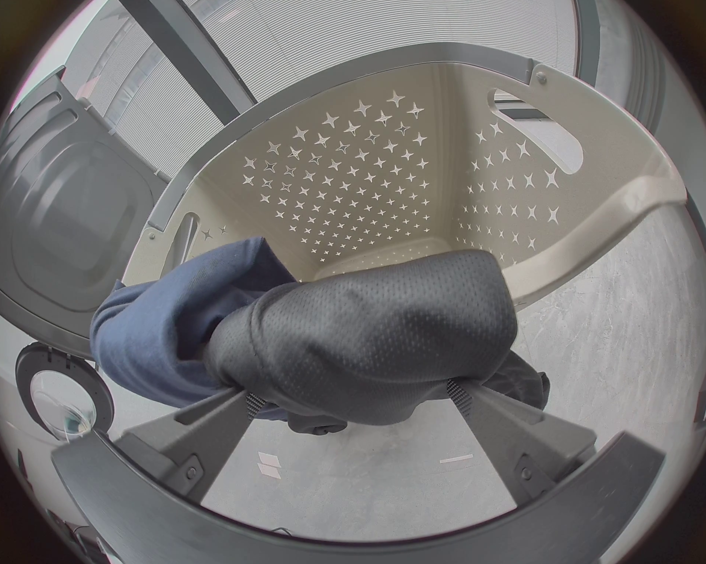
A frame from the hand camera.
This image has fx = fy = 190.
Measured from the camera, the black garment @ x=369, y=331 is 5.3 cm away.
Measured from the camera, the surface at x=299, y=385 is 5.7 cm away.
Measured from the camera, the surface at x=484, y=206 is 20.7 cm away.
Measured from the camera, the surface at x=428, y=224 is 35.9 cm away.
